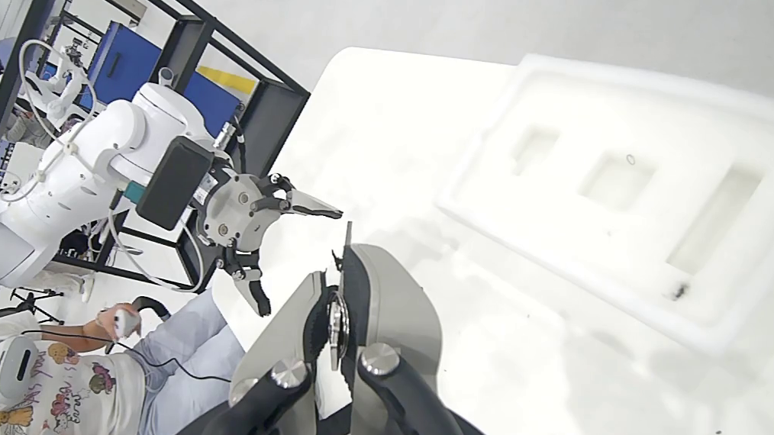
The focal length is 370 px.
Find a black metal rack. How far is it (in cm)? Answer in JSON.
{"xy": [278, 100], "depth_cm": 121.2}
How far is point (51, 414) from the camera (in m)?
0.772
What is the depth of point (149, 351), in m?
0.991
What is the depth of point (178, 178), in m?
0.276
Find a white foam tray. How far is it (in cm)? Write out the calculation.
Location: (644, 186)
Edges: (585, 288), (698, 81)
Apparent span = √((698 − 585)² + (288 − 81)²) = 236 px
Actual span ≈ 20.8 cm
Distance from the camera = focal length × actual span / apparent span = 370 × 20.8 / 236 = 32.6 cm
